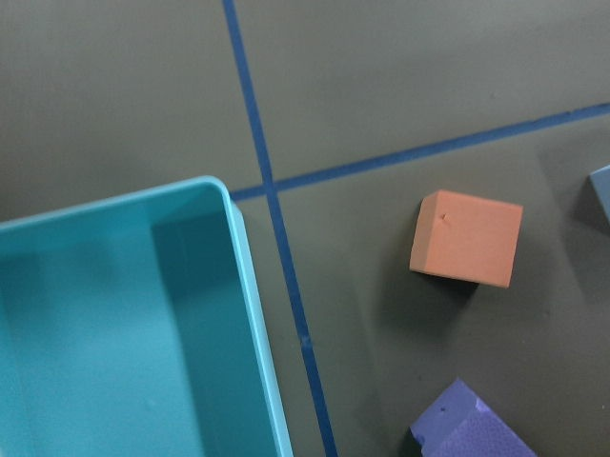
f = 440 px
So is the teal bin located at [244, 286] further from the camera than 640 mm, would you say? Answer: No.
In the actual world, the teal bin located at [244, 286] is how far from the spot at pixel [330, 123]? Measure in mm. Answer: 180 mm.
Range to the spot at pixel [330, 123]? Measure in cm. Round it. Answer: 39 cm.
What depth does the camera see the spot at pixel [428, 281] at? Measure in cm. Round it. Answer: 39 cm.
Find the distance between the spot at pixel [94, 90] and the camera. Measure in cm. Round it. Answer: 40 cm.
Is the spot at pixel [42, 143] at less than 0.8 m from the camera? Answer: Yes.
